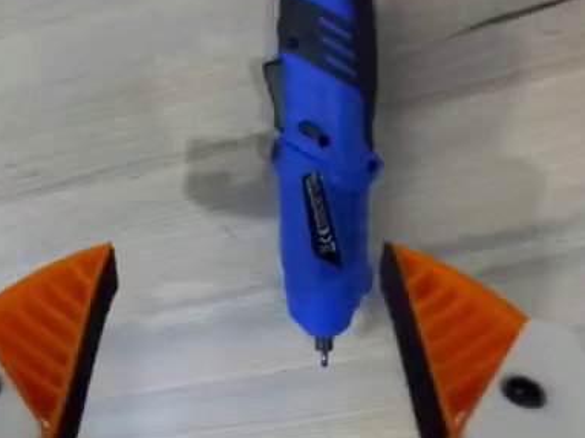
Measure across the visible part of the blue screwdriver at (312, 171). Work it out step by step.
Physical span ≈ 5.2 cm
Opposite edges: (276, 173), (379, 170)
Apparent span = sqrt((379 - 276)^2 + (173 - 170)^2) = 103 px
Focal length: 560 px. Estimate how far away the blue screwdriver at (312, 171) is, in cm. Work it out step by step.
Distance = focal length * physical span / apparent span = 560 * 5.2 / 103 = 28.3 cm
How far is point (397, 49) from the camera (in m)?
0.291
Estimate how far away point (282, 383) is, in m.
0.366
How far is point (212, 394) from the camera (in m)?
0.376
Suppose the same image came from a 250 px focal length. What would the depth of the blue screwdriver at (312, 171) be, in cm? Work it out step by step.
Distance = focal length * physical span / apparent span = 250 * 5.2 / 103 = 12.6 cm
